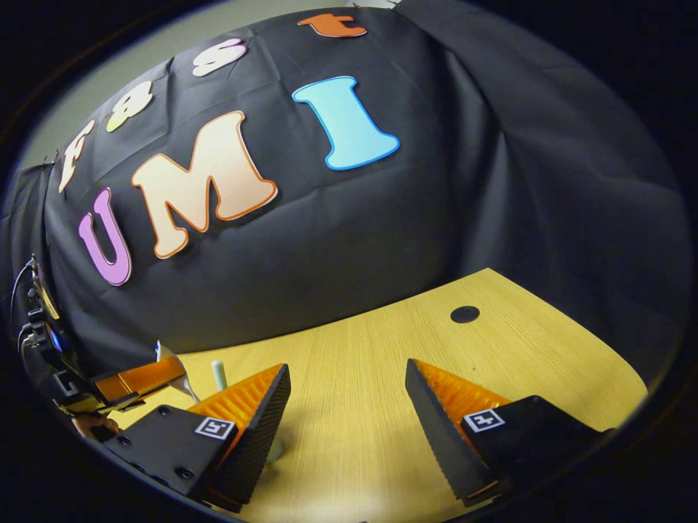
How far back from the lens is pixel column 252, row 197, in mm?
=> 473
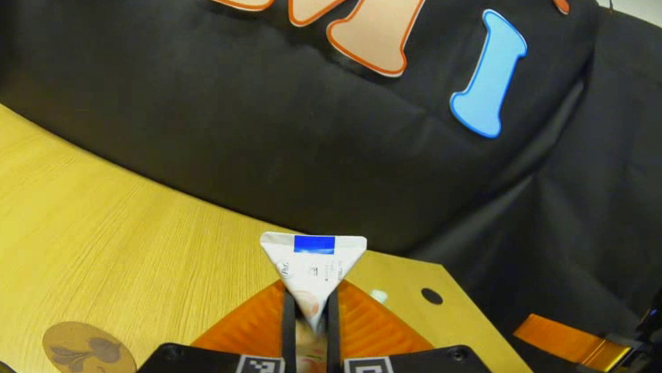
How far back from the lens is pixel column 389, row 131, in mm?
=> 446
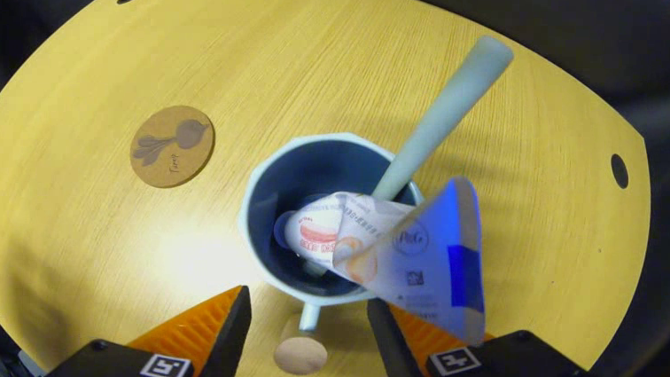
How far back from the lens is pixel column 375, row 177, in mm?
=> 137
